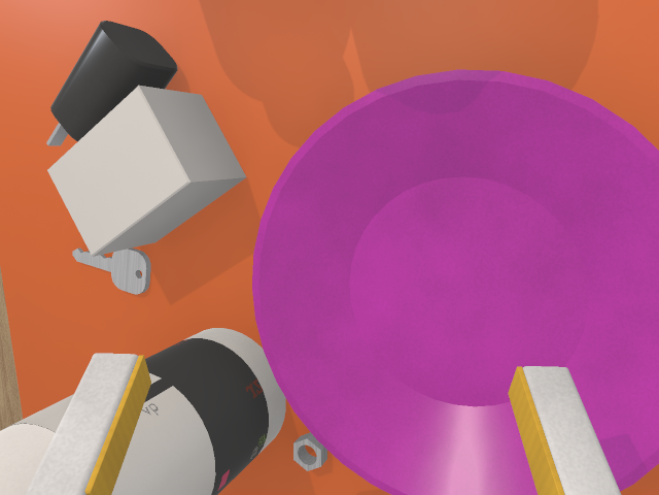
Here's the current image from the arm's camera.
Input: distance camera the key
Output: About 25.4cm.
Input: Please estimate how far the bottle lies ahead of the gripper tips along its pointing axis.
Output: Around 1.8cm forward.
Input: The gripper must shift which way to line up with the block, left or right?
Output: left
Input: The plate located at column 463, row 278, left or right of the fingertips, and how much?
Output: That's 4.6cm right.
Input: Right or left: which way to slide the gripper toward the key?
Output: I'm going with left.
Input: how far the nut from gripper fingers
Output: 11.3cm from the fingertips.
